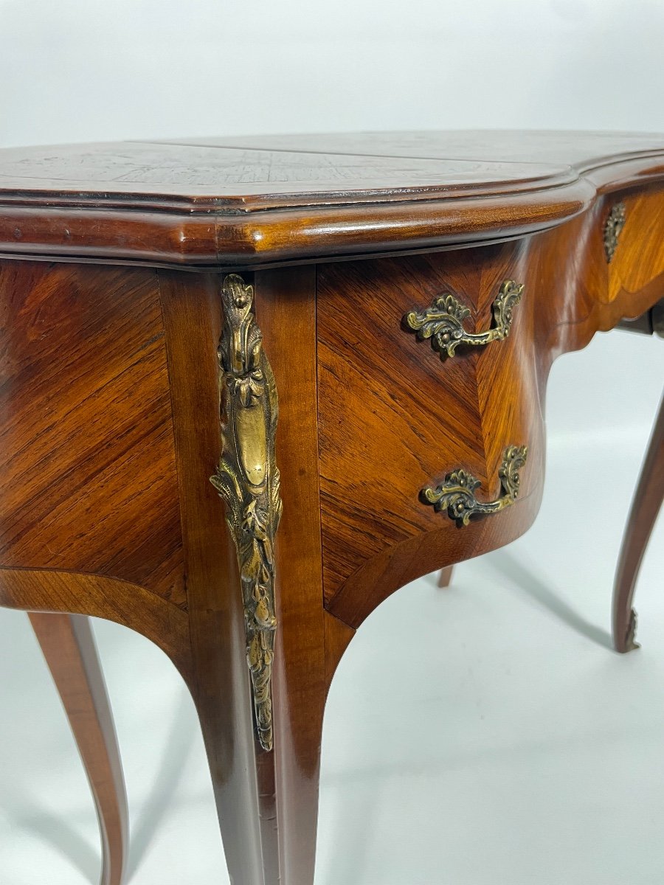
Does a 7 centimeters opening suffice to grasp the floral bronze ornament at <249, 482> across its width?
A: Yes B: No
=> A
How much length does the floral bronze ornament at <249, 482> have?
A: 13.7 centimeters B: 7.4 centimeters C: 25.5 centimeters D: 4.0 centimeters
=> C
